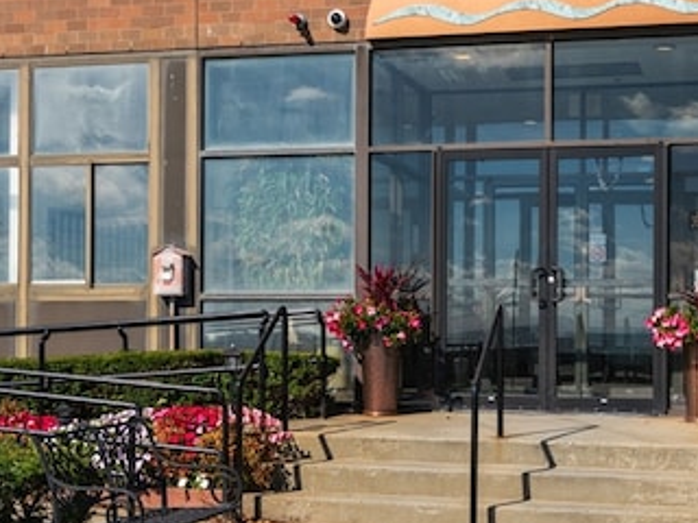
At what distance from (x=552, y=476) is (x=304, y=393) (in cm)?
286

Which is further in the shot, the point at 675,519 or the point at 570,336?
the point at 570,336

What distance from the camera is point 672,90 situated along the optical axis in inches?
499

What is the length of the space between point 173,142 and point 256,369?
296 centimetres

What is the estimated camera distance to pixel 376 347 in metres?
12.5

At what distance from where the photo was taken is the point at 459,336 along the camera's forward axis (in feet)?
43.1

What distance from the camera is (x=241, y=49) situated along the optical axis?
13.8 metres

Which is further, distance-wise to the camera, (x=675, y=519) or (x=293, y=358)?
(x=293, y=358)

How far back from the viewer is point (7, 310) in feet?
47.7

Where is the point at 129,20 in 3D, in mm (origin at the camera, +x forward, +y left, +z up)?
(14069, 2032, 2236)

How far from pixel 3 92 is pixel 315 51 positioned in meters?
3.16

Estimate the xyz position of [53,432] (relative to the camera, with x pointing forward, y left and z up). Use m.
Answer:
(7.38, 1.42, -0.82)

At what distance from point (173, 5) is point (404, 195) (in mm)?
2801

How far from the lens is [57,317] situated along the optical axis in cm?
1433

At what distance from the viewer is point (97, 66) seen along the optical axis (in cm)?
1426

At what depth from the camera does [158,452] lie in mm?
8564

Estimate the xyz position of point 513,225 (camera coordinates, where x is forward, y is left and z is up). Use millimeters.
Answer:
(13005, -1418, 310)

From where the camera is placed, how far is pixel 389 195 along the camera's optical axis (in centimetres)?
1345

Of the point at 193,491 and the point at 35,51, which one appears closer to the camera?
the point at 193,491

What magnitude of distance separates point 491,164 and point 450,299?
1230mm

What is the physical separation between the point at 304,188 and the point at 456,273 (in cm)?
165
